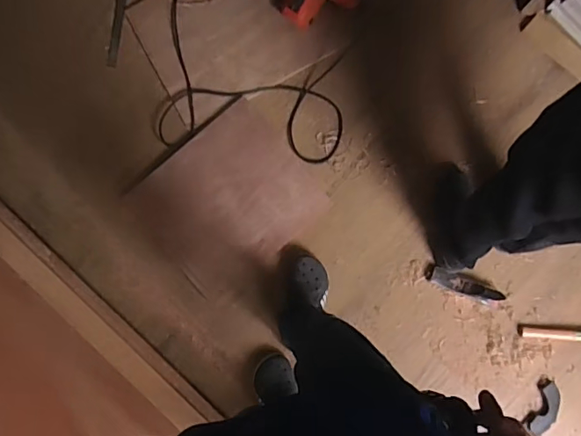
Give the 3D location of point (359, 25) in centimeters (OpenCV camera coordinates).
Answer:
(18.3, -51.7, 143.9)

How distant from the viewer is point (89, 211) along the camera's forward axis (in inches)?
55.15

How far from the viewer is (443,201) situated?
1.47m

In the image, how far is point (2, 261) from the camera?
1.33 m

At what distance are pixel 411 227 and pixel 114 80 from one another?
963 millimetres

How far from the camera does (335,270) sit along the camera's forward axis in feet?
4.73

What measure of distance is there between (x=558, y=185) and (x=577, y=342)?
86.9 cm

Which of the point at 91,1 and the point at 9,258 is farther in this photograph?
the point at 91,1

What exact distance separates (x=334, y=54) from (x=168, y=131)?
51.9cm

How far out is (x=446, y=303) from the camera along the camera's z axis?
4.718 ft

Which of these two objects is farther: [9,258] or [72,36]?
[72,36]

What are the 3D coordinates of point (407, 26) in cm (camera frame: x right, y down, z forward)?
(32.3, -52.5, 147.5)

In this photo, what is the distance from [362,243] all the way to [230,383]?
1.841ft

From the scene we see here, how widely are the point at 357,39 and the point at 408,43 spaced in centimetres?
15.2

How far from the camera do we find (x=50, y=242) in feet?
4.50

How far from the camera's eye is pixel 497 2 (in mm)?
1512

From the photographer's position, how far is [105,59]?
146.1 centimetres

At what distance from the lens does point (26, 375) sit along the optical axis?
131.2 centimetres

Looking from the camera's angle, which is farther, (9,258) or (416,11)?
(416,11)

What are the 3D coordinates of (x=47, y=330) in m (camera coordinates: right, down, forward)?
(-0.694, 0.320, 1.332)

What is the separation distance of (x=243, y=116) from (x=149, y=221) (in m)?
0.41
